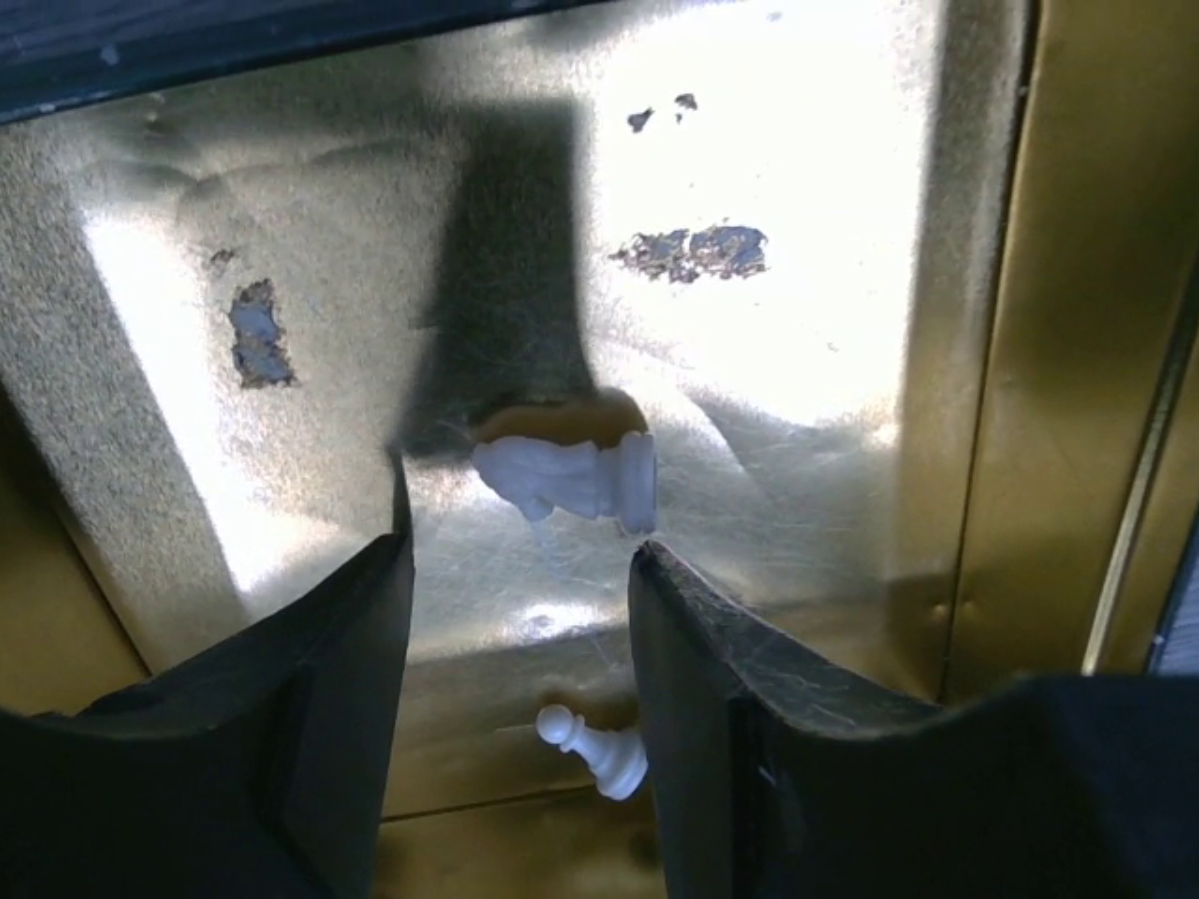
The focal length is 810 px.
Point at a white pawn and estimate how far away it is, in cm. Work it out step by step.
Pixel: (609, 750)
Opposite edges: (556, 705), (639, 783)
Apparent span = sqrt((639 - 556)^2 + (783 - 705)^2) = 114 px
Physical span: about 2.4 cm
Depth = focal length * physical span / apparent span = 810 * 2.4 / 114 = 17.1 cm
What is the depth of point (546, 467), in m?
0.144
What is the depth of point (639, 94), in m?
0.116
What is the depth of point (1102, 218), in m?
0.107
